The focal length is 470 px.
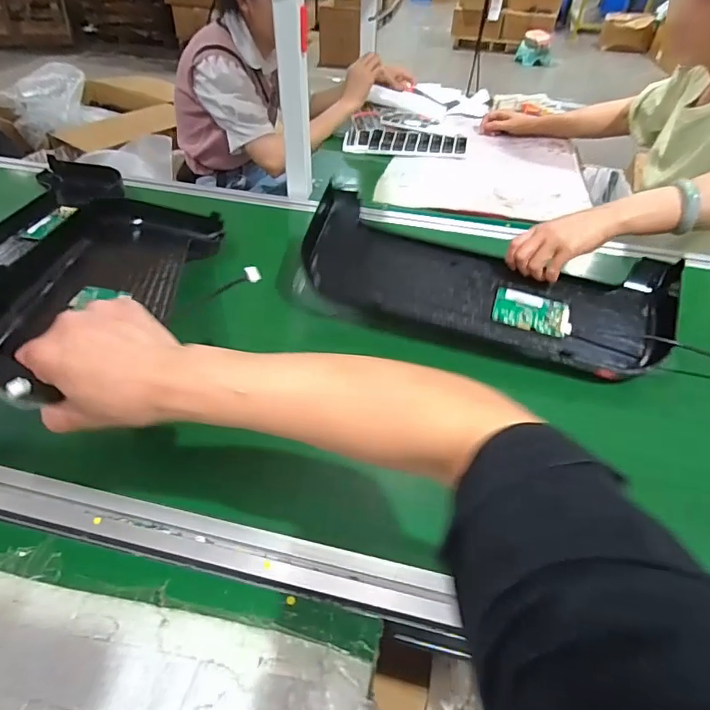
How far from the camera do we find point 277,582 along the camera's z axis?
0.404 m

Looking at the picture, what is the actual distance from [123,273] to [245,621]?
52.0 cm

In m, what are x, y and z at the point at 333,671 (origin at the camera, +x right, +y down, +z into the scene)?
(-0.016, 0.239, 0.352)

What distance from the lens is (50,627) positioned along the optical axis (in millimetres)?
361

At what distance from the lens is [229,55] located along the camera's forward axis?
3.590ft

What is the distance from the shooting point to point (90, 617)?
36.9 centimetres

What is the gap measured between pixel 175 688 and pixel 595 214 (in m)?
0.667

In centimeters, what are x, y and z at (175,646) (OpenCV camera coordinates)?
(-13.8, 22.3, 35.8)

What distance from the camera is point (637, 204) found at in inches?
23.26

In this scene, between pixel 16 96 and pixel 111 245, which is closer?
pixel 111 245

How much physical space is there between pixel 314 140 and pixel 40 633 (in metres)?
1.111

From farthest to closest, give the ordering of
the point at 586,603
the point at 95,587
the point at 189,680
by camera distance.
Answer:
the point at 95,587
the point at 189,680
the point at 586,603

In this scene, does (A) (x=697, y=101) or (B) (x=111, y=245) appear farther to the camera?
(A) (x=697, y=101)

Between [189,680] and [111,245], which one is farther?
[111,245]

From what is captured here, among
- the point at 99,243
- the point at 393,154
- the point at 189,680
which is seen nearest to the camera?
the point at 189,680

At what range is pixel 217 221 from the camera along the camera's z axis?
775 mm

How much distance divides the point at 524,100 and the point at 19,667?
5.001 feet

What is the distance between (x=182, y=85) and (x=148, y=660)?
1.235 metres

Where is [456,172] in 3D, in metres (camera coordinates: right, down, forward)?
(0.215, -0.387, 0.988)

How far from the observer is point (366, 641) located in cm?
37.2

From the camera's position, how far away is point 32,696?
1.082 ft

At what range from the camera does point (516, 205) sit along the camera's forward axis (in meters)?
0.893
